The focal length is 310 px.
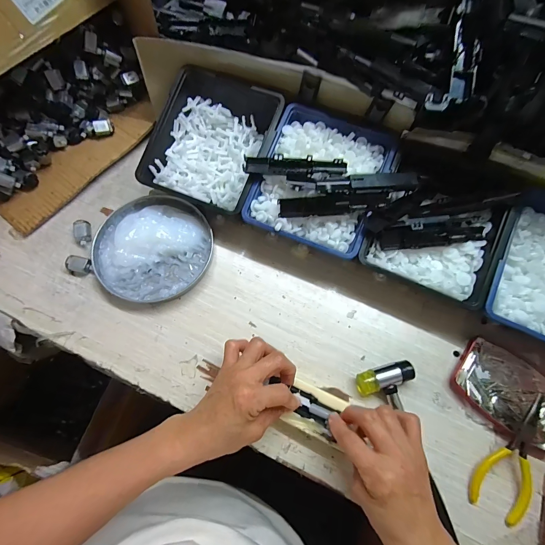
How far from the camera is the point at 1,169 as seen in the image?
0.390 metres

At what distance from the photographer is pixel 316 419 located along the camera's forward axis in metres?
0.318

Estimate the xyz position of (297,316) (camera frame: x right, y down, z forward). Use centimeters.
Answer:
(3.0, 5.4, 37.9)

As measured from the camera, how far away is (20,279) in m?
0.376

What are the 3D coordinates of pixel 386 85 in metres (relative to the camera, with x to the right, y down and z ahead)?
(0.122, -0.200, 0.330)

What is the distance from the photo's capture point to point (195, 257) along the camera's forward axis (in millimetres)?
399

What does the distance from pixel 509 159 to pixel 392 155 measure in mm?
127

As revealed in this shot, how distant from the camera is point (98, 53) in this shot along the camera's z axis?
1.336 ft

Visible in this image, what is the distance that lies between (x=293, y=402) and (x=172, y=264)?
22.4 centimetres

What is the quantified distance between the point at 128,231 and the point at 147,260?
0.041 metres

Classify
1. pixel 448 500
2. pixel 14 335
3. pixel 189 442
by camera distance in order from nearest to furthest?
pixel 189 442 → pixel 448 500 → pixel 14 335

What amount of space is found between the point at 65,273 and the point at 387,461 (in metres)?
0.404

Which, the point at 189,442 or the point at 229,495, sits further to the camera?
the point at 229,495

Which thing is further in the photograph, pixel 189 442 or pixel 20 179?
pixel 20 179

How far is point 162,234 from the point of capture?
1.264ft

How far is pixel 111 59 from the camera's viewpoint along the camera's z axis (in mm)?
408

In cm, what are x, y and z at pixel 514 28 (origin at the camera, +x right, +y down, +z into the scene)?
(22.5, -22.6, 28.6)

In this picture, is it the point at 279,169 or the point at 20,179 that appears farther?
the point at 20,179

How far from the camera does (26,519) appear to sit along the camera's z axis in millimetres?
233

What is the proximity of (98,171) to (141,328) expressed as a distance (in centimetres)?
23.2

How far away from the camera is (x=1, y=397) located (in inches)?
27.67

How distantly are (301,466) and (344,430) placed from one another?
0.080m

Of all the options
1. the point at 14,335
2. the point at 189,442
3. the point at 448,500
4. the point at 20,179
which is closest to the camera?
the point at 189,442
